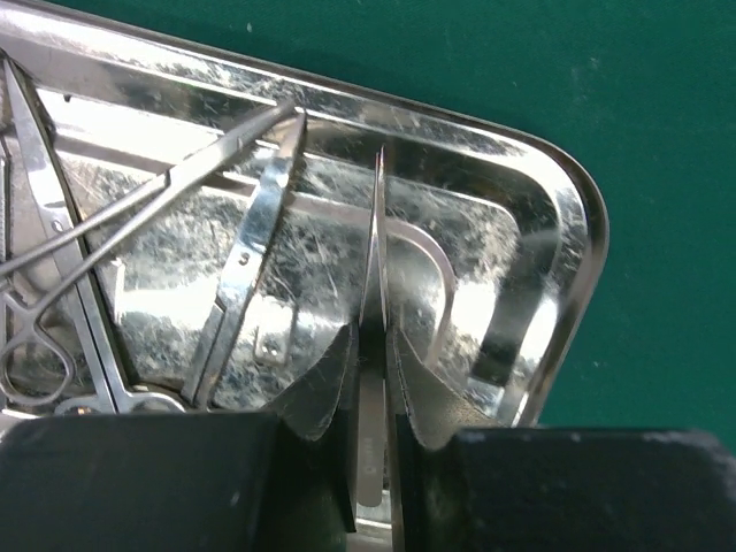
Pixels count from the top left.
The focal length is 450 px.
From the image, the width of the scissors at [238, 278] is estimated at 0.012 metres.
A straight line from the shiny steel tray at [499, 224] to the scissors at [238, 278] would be 0.087 metres long.
